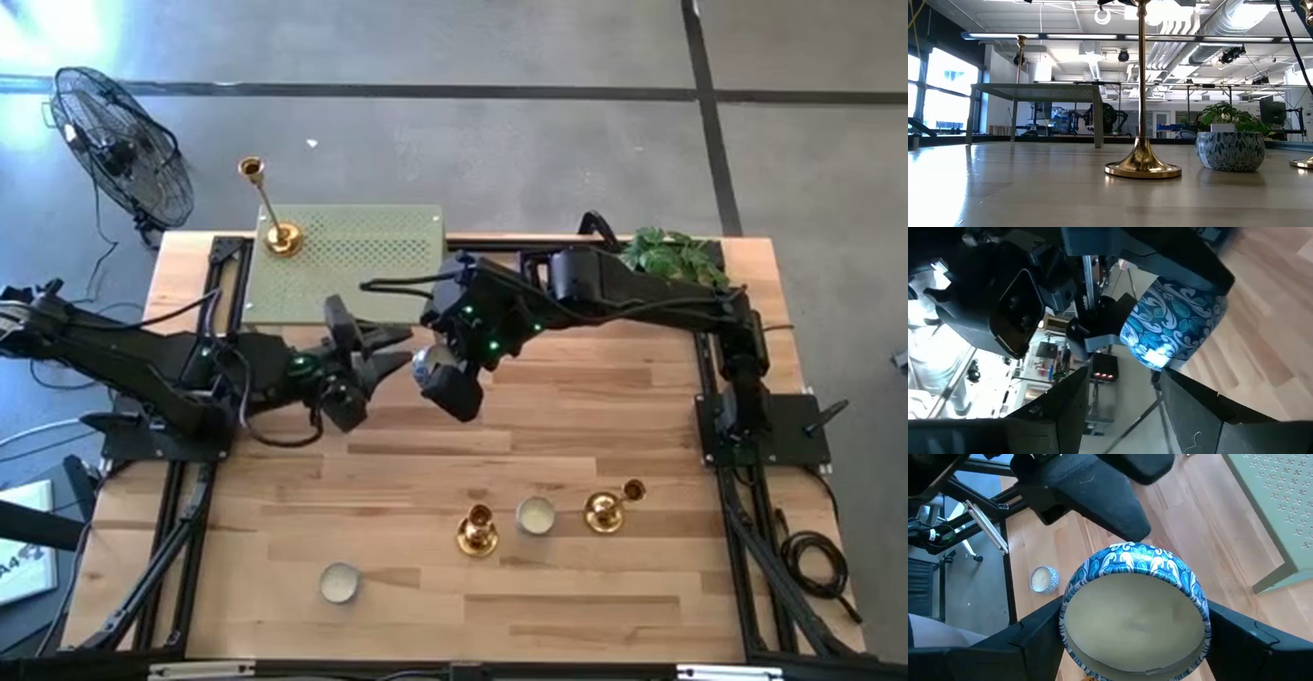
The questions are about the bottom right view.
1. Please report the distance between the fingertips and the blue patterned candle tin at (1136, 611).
About 0.6 inches.
